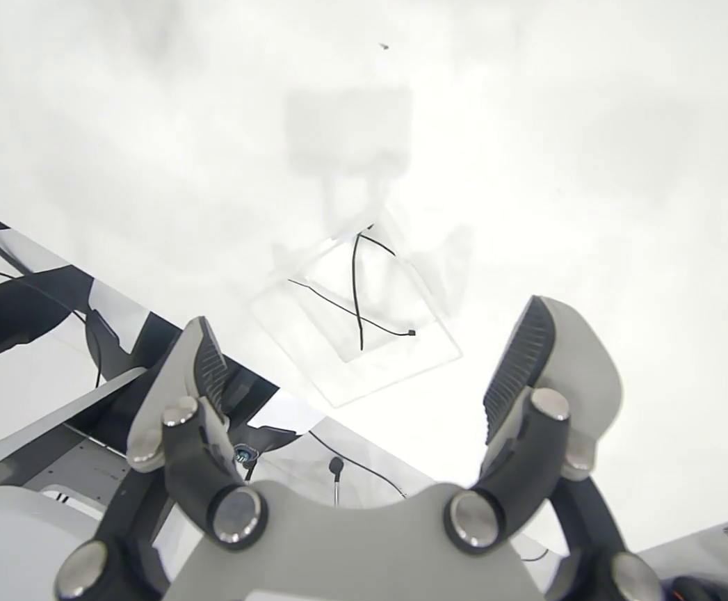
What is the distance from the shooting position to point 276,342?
0.782ft

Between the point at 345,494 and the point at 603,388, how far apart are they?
1650mm

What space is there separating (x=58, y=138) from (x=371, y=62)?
193 millimetres

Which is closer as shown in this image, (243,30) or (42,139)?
(243,30)

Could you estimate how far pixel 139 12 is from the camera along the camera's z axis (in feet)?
0.50

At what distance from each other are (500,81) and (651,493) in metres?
0.34

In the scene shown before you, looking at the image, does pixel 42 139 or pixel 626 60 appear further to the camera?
pixel 42 139

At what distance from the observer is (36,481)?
1.443 ft

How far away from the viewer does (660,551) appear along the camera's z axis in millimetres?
1355

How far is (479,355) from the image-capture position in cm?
22.4

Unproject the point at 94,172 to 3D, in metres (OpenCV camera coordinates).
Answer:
(-0.171, -0.081, 0.192)

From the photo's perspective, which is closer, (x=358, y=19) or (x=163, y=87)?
(x=358, y=19)

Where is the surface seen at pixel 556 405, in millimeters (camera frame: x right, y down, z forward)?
(45, 24, 73)

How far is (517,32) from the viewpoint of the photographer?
0.461ft

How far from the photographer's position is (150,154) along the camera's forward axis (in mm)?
183

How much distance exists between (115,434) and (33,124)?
589 millimetres

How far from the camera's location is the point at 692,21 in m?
0.13
